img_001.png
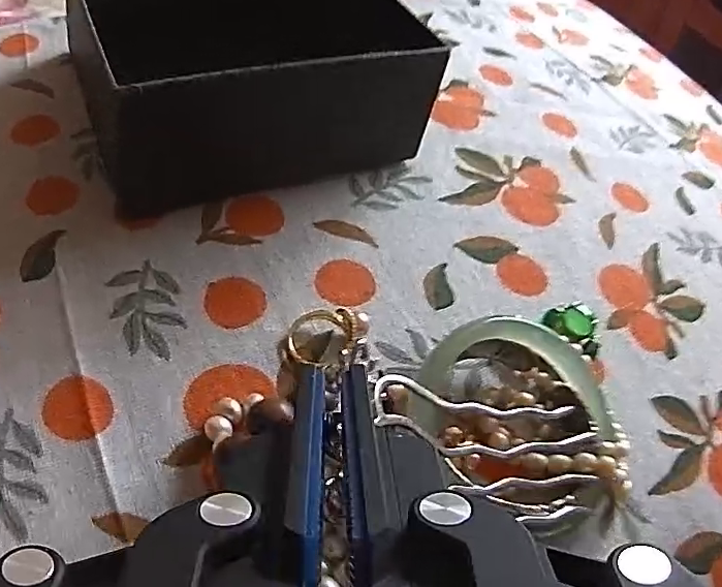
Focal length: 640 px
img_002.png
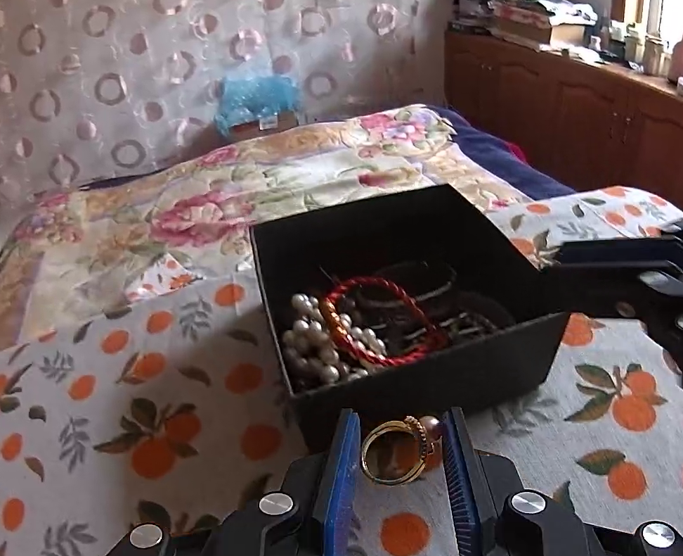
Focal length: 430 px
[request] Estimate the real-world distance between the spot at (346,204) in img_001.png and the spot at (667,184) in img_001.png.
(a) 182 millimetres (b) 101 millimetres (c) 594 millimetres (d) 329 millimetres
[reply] (a)
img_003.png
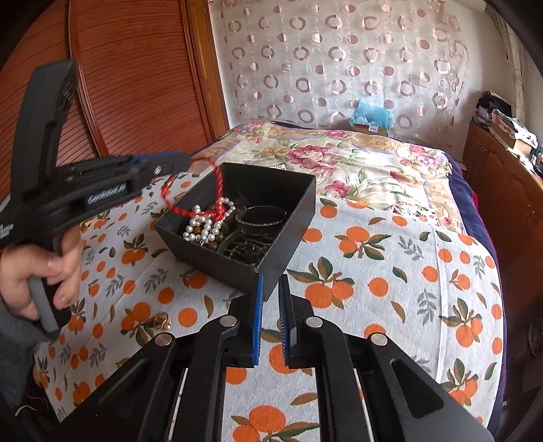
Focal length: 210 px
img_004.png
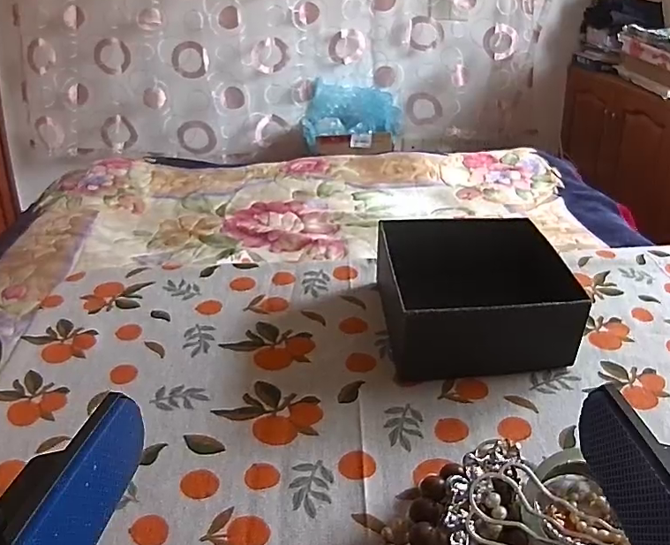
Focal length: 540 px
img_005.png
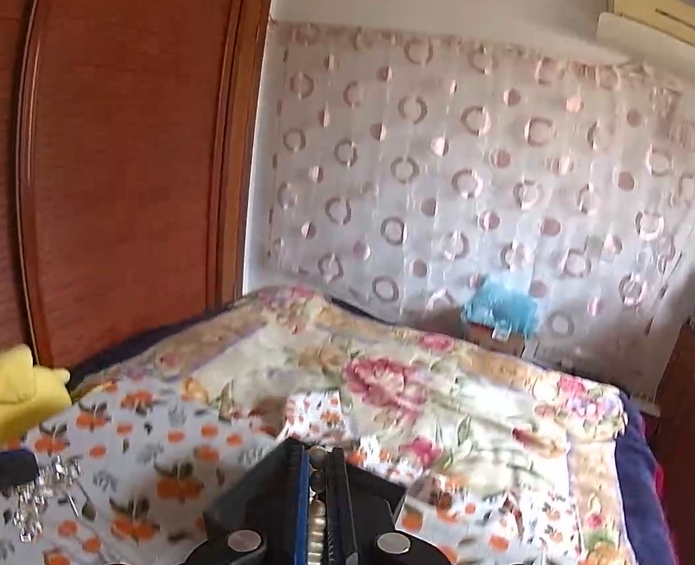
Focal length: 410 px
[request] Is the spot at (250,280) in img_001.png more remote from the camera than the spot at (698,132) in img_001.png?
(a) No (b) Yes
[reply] (a)
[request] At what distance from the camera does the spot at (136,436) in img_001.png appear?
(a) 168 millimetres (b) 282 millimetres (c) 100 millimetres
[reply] (a)
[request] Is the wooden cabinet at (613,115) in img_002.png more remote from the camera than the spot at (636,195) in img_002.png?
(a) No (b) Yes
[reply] (b)
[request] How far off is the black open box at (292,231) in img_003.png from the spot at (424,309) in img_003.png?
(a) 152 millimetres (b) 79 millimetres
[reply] (a)
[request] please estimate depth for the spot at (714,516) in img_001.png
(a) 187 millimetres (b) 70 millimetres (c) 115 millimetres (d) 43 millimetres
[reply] (a)
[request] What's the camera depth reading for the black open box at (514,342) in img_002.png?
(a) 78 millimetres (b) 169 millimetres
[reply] (b)
